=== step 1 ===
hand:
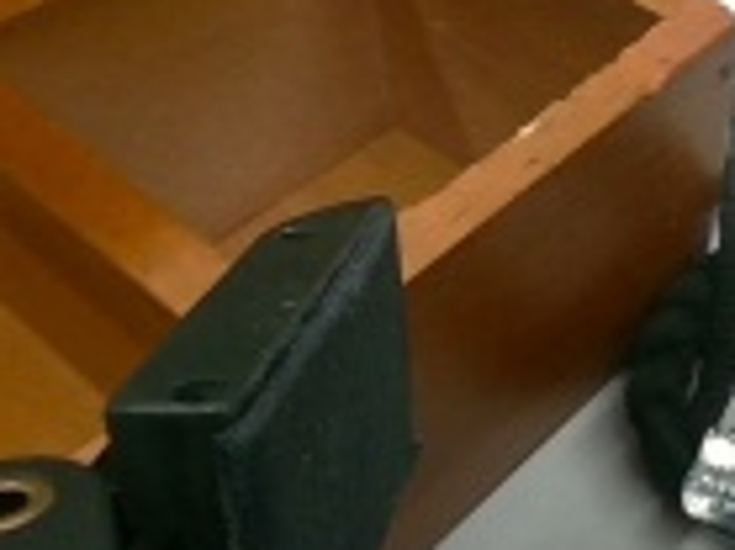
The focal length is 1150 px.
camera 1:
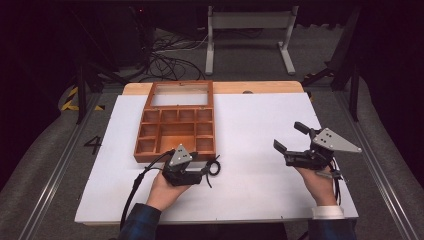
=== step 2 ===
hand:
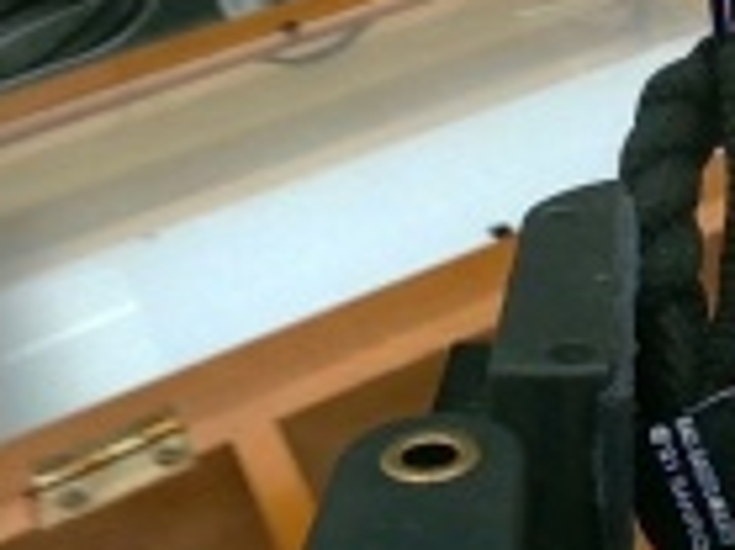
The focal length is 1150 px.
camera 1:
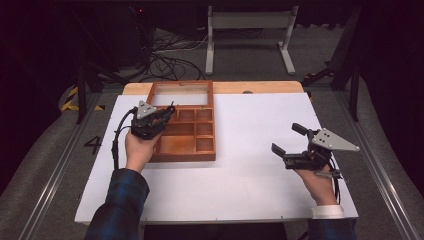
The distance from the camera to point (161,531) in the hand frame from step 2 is 0.21 m.
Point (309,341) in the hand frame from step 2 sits 0.22 m from the camera.
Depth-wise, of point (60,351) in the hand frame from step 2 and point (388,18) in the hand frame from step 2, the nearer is point (60,351) in the hand frame from step 2.
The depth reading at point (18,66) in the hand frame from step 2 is 1.84 m.
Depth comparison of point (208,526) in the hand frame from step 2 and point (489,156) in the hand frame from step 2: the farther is point (489,156) in the hand frame from step 2.
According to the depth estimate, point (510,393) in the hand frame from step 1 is 0.14 m from the camera.
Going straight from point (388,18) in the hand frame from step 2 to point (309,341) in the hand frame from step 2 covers 0.18 m.
